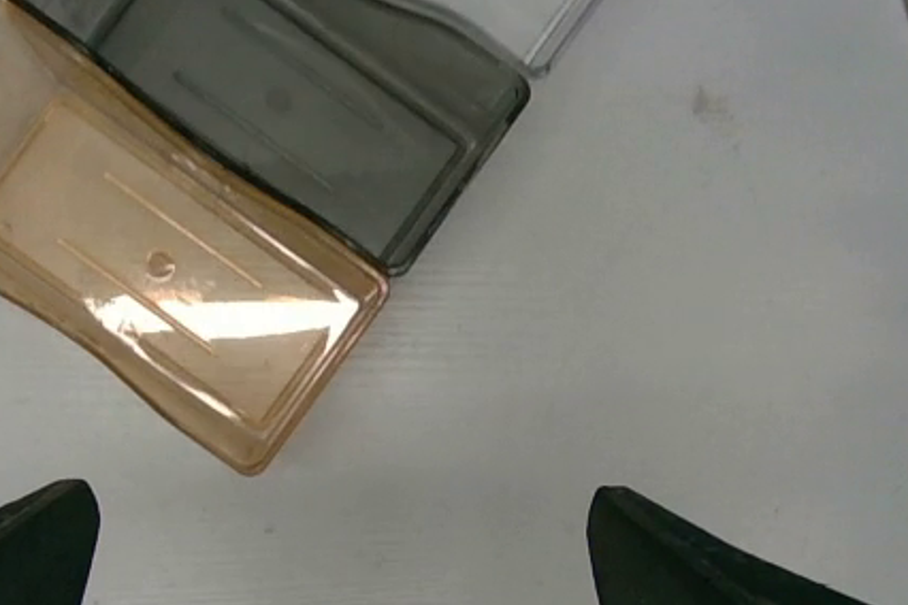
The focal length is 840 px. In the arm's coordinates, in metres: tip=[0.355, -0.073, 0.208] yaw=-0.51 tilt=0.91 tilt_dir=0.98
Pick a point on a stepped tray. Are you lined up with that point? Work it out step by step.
Stepped tray: at (126, 254)
Spot straight below the gripper: (314, 457)
Offset right in the image ~ -0.074 m
Offset up in the image ~ 0.080 m
Image right, in the arm's axes = (cos(yaw), sin(yaw)) = (cos(-0.51), sin(-0.51)) = (0.873, -0.488)
Image up, in the arm's axes = (-sin(yaw), cos(yaw)) = (0.488, 0.873)
Move = offset right * image right + offset up * image up = -0.074 * (0.873, -0.488) + 0.080 * (0.488, 0.873) = (-0.026, 0.106) m
Target = tip + move = (0.355, -0.073) + (-0.026, 0.106) = (0.329, 0.033) m
Distance to move = sqrt((-0.026)**2 + 0.106**2) = 0.109 m
Lined up (within 0.02 m)? 0.109 >= 0.02, so no
